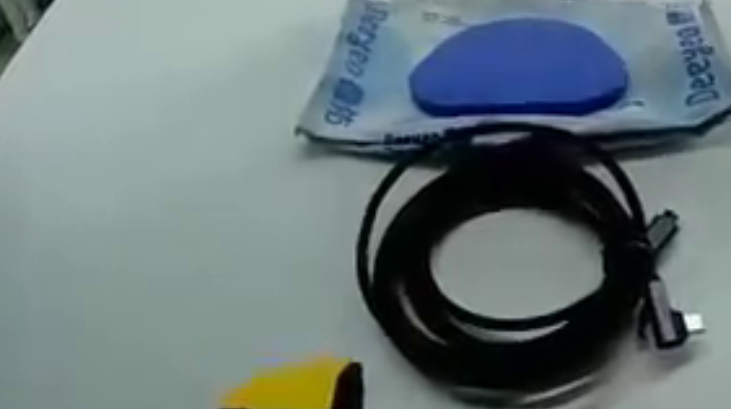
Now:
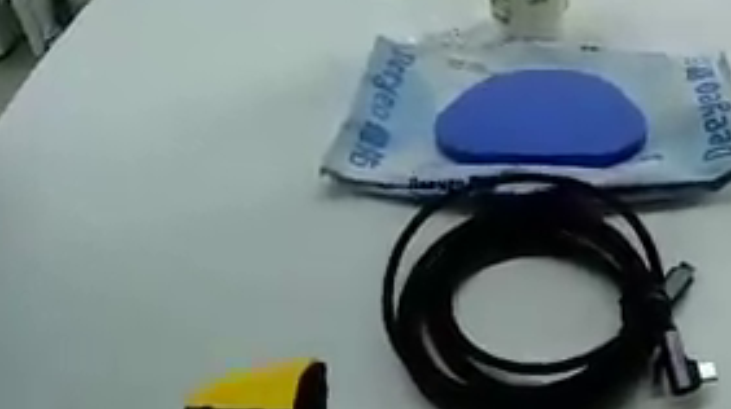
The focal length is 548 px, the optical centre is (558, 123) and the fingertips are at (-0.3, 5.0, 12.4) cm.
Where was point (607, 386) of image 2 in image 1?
[591, 341]
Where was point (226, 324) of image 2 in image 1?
[207, 296]
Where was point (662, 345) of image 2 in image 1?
[646, 297]
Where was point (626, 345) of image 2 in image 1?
[608, 297]
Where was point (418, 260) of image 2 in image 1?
[394, 217]
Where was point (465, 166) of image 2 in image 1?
[441, 120]
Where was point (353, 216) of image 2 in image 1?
[329, 175]
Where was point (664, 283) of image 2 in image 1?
[647, 232]
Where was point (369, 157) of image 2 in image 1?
[344, 115]
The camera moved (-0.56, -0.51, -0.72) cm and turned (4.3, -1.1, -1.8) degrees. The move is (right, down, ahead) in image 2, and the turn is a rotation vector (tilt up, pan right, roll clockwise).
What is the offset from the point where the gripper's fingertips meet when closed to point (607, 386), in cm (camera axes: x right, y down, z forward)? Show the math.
Same point in image 1: (591, 341)
Lens distortion: too large to triangulate
Depth ≈ 16.7 cm
Right of the camera ≈ 1.6 cm
Down from the camera ≈ 8.8 cm
Offset = (right, down, depth) - fingertips = (1.6, 8.8, 16.7) - (-0.3, 5.0, 12.4) = (1.9, 3.8, 4.3) cm
Between the fingers? no
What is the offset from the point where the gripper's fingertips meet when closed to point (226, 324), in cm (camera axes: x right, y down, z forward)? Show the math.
Same point in image 1: (207, 296)
Lens distortion: too large to triangulate
Depth ≈ 20.1 cm
Right of the camera ≈ -14.9 cm
Down from the camera ≈ 9.1 cm
Offset = (right, down, depth) - fingertips = (-14.9, 9.1, 20.1) - (-0.3, 5.0, 12.4) = (-14.6, 4.1, 7.7) cm
Between the fingers? no
